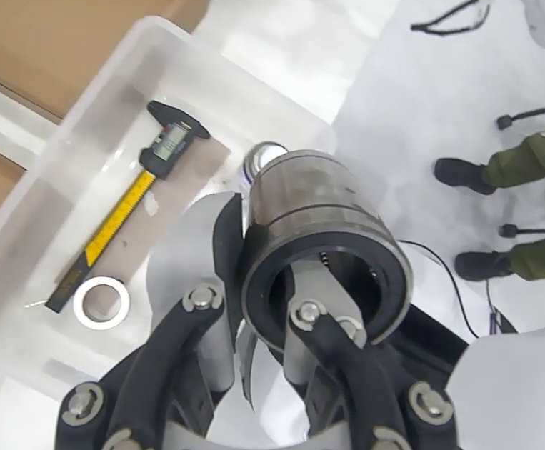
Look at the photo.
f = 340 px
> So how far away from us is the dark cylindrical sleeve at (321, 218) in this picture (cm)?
10.9 cm
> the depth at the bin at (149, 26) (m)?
0.281 m
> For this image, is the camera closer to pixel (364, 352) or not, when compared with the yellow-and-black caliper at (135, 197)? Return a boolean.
true
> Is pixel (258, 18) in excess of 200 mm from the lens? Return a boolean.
true
